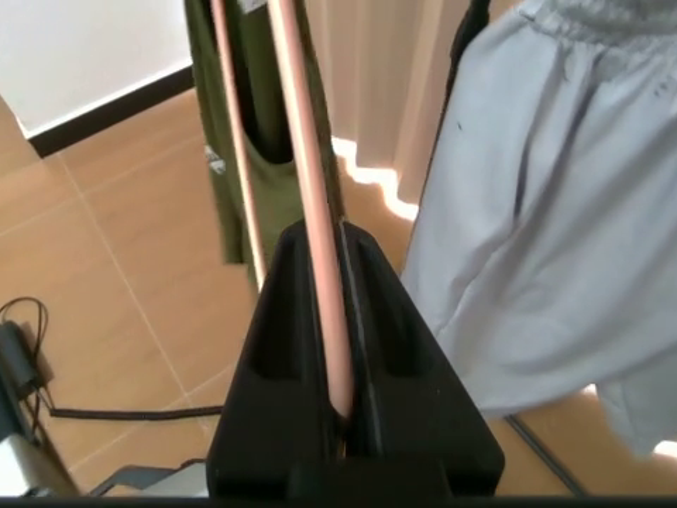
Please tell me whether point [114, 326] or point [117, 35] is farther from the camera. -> Of the pair point [114, 326] and point [117, 35], the one farther out is point [117, 35].
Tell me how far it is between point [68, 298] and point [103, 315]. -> The straight-line distance between point [68, 298] and point [103, 315] is 0.4ft.
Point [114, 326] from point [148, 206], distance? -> The segment joining point [114, 326] and point [148, 206] has a length of 1.3ft.
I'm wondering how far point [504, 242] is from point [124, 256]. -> Point [124, 256] and point [504, 242] are 3.9ft apart.
